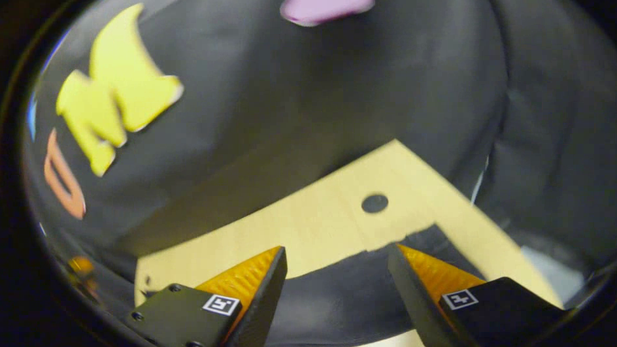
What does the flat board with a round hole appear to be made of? The board appears to be made of light-coloured wood.
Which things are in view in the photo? In view are two gripper fingers bearing printed markers, a pale board with a round hole, a dark sheet-like surface, and several coloured pieces, including yellow, orange and pinkish-purple ones.
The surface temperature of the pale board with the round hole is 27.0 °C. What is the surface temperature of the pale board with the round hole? 27.0 °C
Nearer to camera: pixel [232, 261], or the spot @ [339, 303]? the spot @ [339, 303]
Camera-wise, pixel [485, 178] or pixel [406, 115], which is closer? pixel [406, 115]
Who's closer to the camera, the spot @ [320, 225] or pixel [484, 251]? pixel [484, 251]
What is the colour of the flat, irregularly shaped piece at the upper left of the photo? Yellow
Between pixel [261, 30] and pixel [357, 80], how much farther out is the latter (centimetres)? roughly 8.7 cm
